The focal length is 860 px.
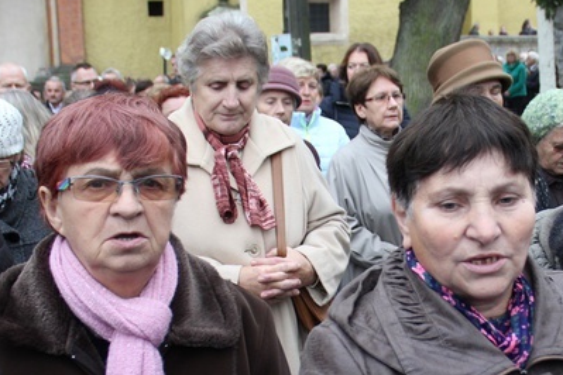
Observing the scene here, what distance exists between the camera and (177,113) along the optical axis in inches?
133

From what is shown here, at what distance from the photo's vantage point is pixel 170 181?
220 centimetres

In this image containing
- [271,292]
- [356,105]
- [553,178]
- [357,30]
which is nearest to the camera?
[271,292]

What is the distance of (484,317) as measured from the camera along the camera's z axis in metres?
1.92

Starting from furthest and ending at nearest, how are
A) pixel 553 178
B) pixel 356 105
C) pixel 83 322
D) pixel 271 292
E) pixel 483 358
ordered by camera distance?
pixel 356 105 → pixel 553 178 → pixel 271 292 → pixel 83 322 → pixel 483 358

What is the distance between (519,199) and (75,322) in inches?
42.8

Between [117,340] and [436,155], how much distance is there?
859 mm

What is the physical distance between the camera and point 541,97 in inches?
152

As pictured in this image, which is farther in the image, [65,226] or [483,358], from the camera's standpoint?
[65,226]

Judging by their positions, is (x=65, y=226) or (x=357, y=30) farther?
(x=357, y=30)

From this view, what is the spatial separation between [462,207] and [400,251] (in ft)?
0.70

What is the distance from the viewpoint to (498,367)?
5.70ft

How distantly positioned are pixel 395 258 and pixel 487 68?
2494 millimetres

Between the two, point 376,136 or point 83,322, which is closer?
point 83,322

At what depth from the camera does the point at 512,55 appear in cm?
1702

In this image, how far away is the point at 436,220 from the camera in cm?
194

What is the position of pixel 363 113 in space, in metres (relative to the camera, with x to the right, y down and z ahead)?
(0.44, -0.39, 4.56)

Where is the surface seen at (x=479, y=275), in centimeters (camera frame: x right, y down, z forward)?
(44, 20, 188)

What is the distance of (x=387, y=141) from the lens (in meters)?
4.27

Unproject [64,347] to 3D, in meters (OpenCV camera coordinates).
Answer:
(-0.50, 0.37, 2.02)

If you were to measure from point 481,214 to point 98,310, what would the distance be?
0.91 meters

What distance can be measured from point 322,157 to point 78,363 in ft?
13.2

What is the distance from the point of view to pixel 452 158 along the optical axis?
194 centimetres
